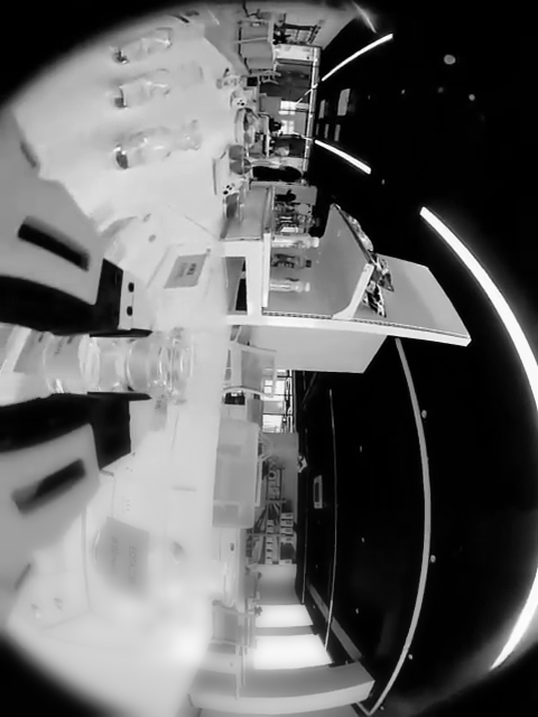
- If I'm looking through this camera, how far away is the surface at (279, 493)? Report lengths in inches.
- approx. 210.7 inches
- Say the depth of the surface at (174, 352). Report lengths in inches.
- approx. 4.1 inches
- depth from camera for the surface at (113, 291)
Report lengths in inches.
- approx. 2.6 inches
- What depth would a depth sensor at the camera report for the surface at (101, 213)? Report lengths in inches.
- approx. 6.0 inches
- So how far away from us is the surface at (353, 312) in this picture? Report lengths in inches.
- approx. 36.6 inches
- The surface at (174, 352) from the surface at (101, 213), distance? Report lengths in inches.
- approx. 7.8 inches
